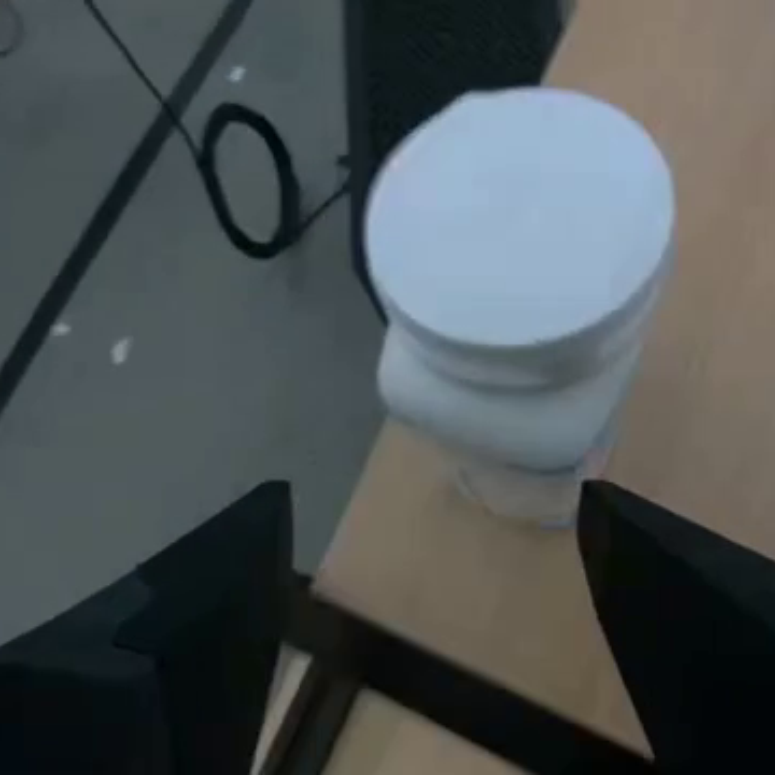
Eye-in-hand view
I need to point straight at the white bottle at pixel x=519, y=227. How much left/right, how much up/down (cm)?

1 cm to the right; 5 cm up

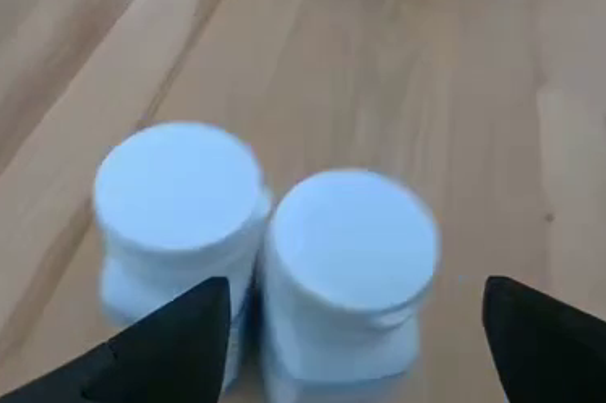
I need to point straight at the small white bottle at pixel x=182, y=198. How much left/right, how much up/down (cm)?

4 cm to the left; 2 cm up

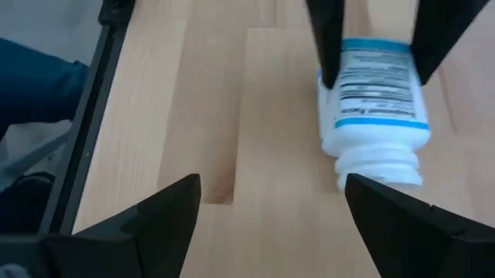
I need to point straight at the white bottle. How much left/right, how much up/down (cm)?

5 cm to the right; 2 cm up

